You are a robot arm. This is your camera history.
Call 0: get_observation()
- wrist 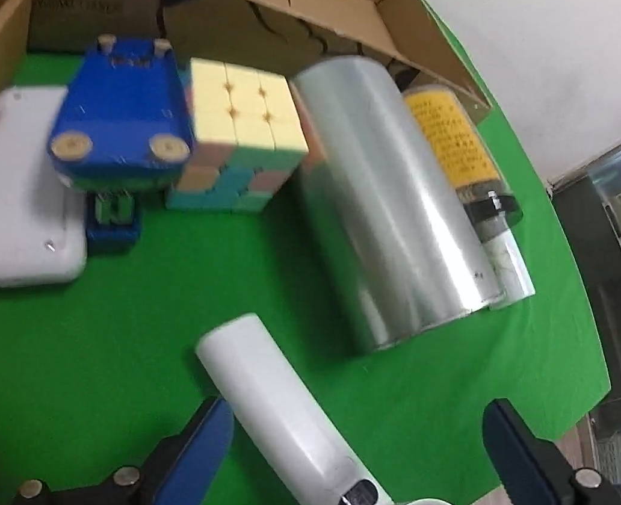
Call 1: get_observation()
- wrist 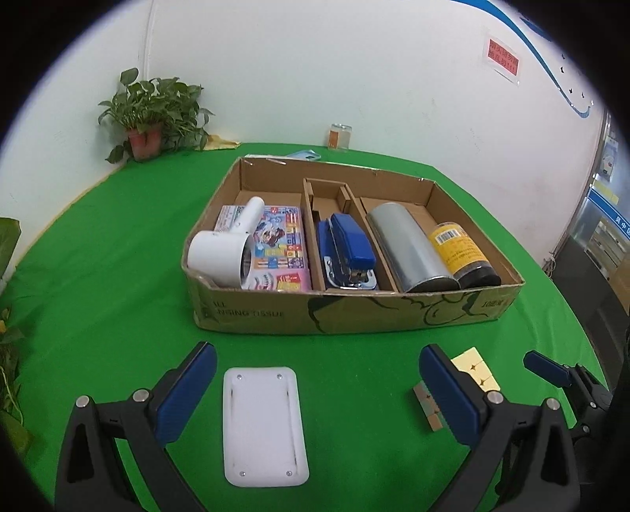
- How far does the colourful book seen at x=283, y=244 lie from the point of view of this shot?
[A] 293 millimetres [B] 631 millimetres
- [A]
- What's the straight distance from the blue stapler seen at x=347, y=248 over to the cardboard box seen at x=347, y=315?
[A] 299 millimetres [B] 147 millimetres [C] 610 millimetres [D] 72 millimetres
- [D]
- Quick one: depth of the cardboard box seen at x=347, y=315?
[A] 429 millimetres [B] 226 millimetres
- [B]
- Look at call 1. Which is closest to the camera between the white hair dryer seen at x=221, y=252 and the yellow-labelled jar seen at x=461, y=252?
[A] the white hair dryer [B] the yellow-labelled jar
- [A]
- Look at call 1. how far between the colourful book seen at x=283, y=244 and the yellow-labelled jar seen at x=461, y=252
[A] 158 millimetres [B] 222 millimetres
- [B]
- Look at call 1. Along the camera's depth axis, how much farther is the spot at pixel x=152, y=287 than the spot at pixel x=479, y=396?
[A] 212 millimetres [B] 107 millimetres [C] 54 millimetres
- [A]
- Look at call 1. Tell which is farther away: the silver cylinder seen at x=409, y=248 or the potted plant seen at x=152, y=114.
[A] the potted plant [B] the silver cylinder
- [A]
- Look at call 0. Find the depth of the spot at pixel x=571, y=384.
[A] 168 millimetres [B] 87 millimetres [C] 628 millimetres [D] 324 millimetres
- [D]
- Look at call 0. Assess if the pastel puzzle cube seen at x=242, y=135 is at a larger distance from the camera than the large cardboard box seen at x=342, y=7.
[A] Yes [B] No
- [B]
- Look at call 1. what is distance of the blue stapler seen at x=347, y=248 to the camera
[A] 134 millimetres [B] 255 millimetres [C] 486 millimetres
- [B]
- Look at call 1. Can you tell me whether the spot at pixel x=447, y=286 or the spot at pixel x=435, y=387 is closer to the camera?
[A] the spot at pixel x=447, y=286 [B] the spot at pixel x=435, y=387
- [B]
